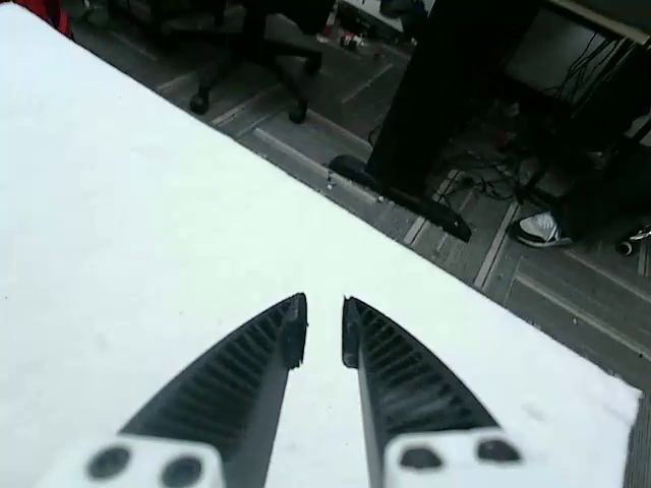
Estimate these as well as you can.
Query: Is the separation between the surface at (x=281, y=228) and the camera under 20 cm? (Y/N)
Result: N.
Query: the surface at (x=202, y=325) vs the surface at (x=300, y=223), which is further away
Answer in a sentence.
Result: When the surface at (x=202, y=325) and the surface at (x=300, y=223) are compared by camera distance, the farther is the surface at (x=300, y=223).
Query: Distance between the surface at (x=281, y=228) and the surface at (x=12, y=411) please
Measure in cm. Answer in a sentence.
Result: From the surface at (x=281, y=228) to the surface at (x=12, y=411) it is 22.4 cm.
Query: What depth would a depth sensor at the camera report for the surface at (x=12, y=411) in cm? Answer in a sentence.
Result: The range from the camera to the surface at (x=12, y=411) is 24.7 cm.
